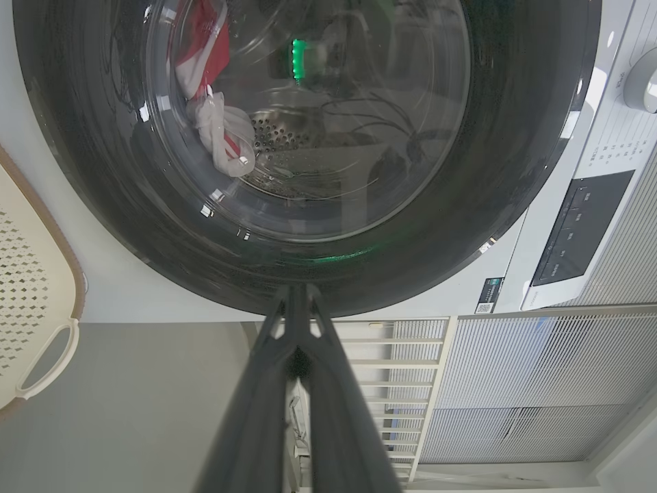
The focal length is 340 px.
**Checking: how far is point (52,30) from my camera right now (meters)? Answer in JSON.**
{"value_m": 0.246}

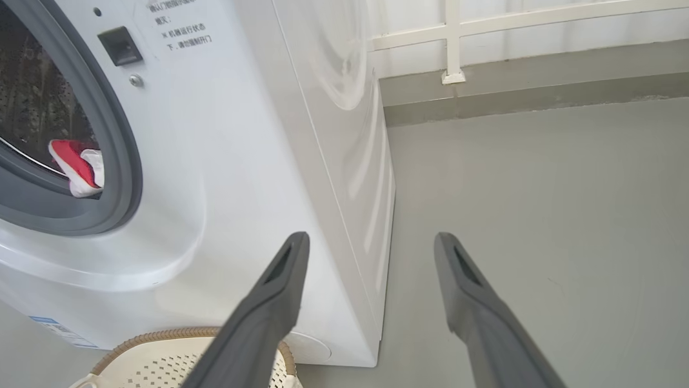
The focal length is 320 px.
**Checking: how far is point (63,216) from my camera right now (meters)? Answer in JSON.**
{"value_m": 0.365}

